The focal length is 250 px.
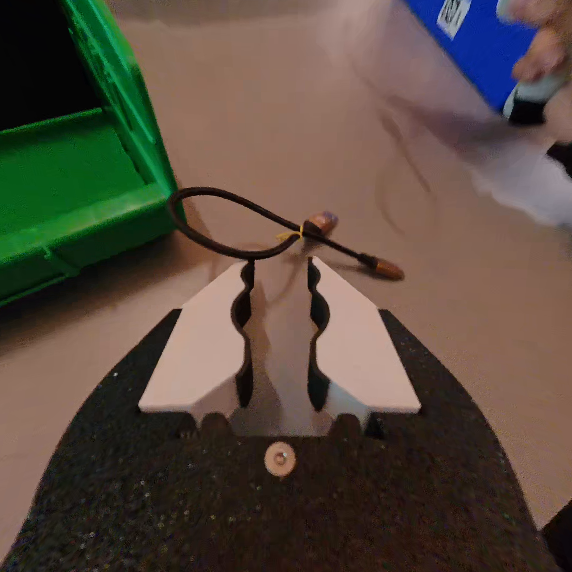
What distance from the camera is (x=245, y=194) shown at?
0.200 m

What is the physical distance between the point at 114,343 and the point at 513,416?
24.9 cm

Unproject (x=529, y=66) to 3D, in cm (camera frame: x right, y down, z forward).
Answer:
(18.6, -16.8, 19.7)

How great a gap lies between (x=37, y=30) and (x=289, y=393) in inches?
10.62

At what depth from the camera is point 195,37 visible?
265mm

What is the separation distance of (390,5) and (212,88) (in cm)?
31.2

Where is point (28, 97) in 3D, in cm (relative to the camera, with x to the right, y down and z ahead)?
(-18.2, -13.2, 17.5)

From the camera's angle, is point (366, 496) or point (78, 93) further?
point (78, 93)

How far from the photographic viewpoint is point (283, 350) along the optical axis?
0.521ft

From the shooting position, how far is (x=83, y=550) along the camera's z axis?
3.9cm

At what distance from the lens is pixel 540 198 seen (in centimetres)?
24.3

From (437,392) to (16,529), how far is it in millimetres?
188

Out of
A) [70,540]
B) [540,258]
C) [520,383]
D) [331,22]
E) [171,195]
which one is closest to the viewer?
[70,540]

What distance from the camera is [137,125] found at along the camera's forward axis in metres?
0.119

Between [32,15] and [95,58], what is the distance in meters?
0.074

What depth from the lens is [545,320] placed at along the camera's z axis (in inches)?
7.59

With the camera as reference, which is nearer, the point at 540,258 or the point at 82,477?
the point at 82,477

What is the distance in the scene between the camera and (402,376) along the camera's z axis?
0.071 metres

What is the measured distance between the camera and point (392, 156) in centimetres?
23.9

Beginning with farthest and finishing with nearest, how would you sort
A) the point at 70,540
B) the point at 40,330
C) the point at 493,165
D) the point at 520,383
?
the point at 493,165
the point at 520,383
the point at 40,330
the point at 70,540

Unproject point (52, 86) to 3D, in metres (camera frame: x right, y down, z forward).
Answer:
(-0.167, -0.142, 0.177)

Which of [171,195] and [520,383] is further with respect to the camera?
[520,383]

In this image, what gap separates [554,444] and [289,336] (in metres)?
0.176
